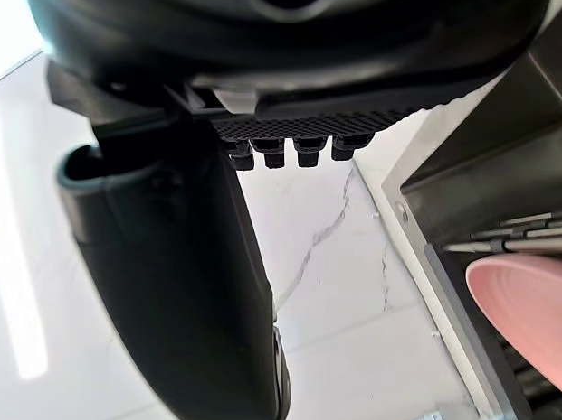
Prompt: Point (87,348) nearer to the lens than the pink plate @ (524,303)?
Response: No

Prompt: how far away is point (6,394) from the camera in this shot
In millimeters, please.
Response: 571 mm

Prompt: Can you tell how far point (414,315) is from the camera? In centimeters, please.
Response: 45.8 cm

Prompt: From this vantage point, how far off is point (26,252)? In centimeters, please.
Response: 61.3 cm

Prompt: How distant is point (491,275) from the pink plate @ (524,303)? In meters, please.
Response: 0.041 m

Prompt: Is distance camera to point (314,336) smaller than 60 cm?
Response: Yes

